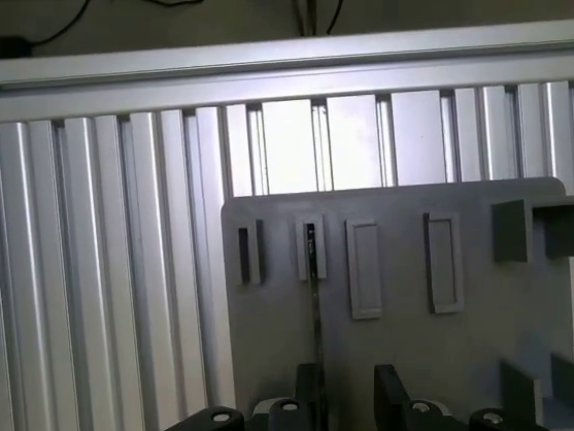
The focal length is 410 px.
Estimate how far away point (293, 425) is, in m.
0.10
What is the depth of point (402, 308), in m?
0.24
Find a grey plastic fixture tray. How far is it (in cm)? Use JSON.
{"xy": [445, 277], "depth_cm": 23.5}
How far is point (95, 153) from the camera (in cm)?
24.7
